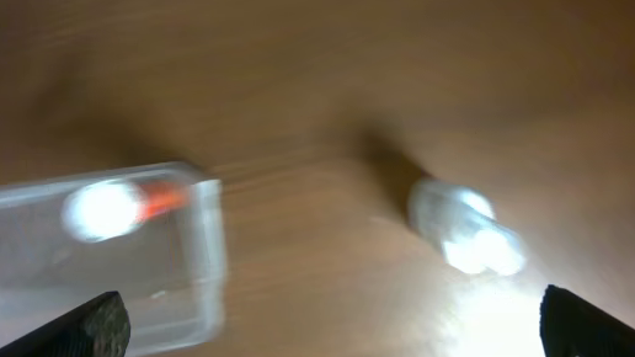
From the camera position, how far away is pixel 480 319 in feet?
1.314

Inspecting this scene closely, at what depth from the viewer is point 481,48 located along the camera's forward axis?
1.245 ft

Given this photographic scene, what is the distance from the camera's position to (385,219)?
1.274 feet

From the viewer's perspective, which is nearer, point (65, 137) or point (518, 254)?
point (65, 137)

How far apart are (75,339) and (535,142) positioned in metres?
0.412

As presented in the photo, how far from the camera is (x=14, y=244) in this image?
37.5 centimetres

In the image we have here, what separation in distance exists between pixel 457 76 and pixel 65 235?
0.402 m

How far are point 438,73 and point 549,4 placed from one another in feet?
0.421

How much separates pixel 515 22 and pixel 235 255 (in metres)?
0.350

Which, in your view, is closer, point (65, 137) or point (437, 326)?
point (65, 137)

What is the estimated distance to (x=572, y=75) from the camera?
38.5cm

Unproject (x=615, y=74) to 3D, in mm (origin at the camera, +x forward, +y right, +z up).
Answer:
(387, 295, 103)

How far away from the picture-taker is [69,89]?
1.204 feet

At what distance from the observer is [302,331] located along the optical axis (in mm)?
394

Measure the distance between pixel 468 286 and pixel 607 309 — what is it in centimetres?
14.9

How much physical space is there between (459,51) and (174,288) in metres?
0.357

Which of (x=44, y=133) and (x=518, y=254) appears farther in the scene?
(x=518, y=254)

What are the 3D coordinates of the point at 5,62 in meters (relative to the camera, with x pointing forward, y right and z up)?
(0.362, -0.287, 0.107)

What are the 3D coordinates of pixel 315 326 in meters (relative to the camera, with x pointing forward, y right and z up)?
(0.394, -0.002, -0.145)

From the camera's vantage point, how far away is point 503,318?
401 mm

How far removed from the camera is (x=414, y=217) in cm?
38.9
